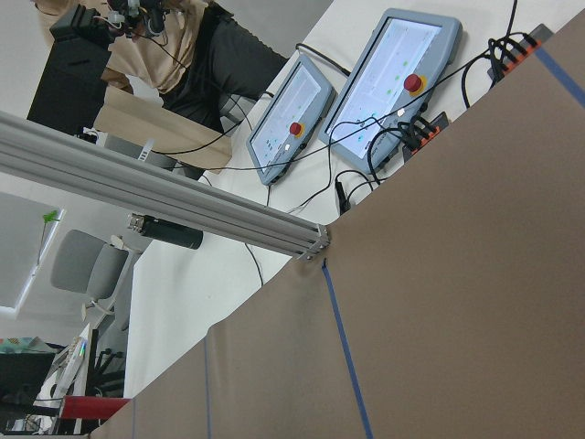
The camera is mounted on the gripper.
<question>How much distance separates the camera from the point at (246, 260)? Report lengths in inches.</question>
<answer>42.7 in from the camera.</answer>
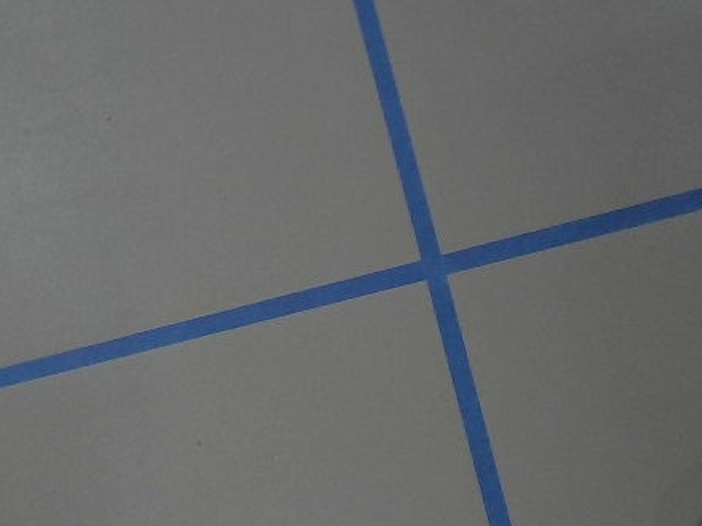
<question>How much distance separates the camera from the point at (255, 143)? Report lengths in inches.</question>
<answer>14.4 in from the camera.</answer>
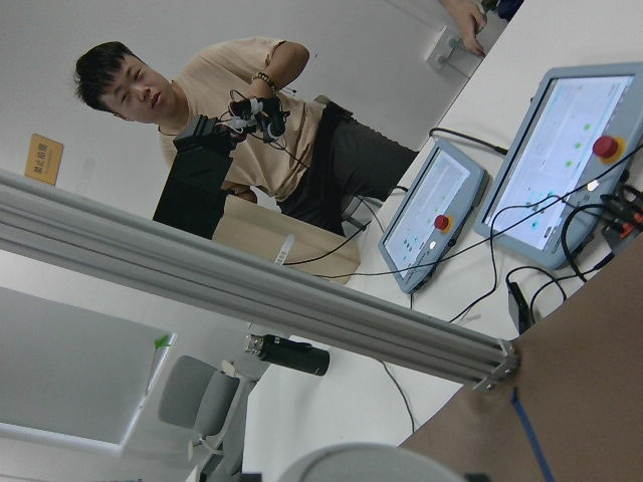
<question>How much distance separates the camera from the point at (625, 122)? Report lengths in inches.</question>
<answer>24.0 in from the camera.</answer>
